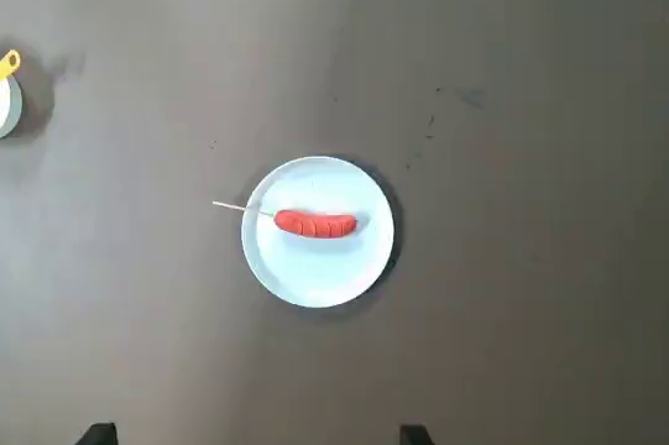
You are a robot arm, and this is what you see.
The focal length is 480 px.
[request] What displacement of the plate seen at (309, 272), in camera-frame left/right, up/down and forward/back, would make it coincide with the sausage seen at (293, 221)? (Unit: m) A rough figure will do.
[reply] left by 0.02 meters / up by 0.06 meters / back by 0.04 meters
[request] In this gripper camera view, is the plate seen at (309, 272) narrow enough to fit between fingers that open to 0.1 meters? Reply YES or NO.
[reply] NO
